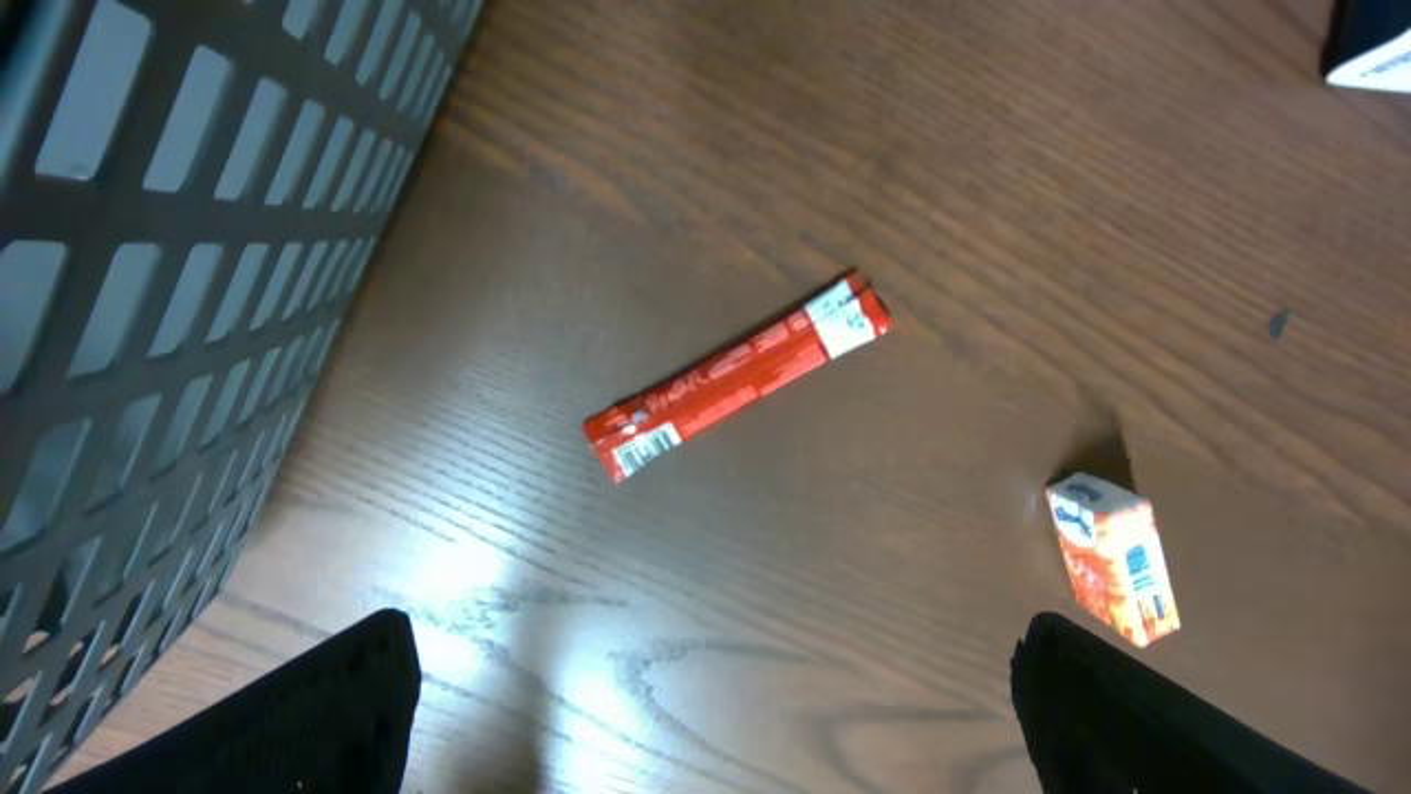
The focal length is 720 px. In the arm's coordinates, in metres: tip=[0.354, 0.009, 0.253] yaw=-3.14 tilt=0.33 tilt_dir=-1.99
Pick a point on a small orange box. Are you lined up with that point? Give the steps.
Small orange box: at (1105, 519)
Where the gripper would land: (633, 383)
Offset right in the picture ≈ 0.222 m
Offset up in the picture ≈ -0.059 m
Picture right, in the arm's axes = (cos(yaw), sin(yaw)) = (cos(-3.14), sin(-3.14)) = (-1.000, -0.002)
Picture up, in the arm's axes = (-sin(yaw), cos(yaw)) = (0.002, -1.000)
Move = offset right · picture right + offset up · picture up = 0.222 · (-1.000, -0.002) + (-0.059) · (0.002, -1.000) = (-0.222, 0.059) m
New position = tip + move = (0.354, 0.009) + (-0.222, 0.059) = (0.132, 0.068) m
Distance to move = √((-0.222)² + 0.059²) = 0.230 m
Lined up (within 0.02 m)? 0.230 ≥ 0.02, so no
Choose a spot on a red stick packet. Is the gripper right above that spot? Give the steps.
Red stick packet: at (841, 318)
Where the gripper would land: (633, 383)
Offset right in the picture ≈ 0.101 m
Offset up in the picture ≈ 0.033 m
Picture right, in the arm's axes = (cos(yaw), sin(yaw)) = (cos(-3.14), sin(-3.14)) = (-1.000, -0.002)
Picture up, in the arm's axes = (-sin(yaw), cos(yaw)) = (0.002, -1.000)
Move = offset right · picture right + offset up · picture up = 0.101 · (-1.000, -0.002) + 0.033 · (0.002, -1.000) = (-0.101, -0.033) m
New position = tip + move = (0.354, 0.009) + (-0.101, -0.033) = (0.253, -0.024) m
Distance to move = √((-0.101)² + (-0.033)²) = 0.106 m
Lined up (within 0.02 m)? 0.106 ≥ 0.02, so no
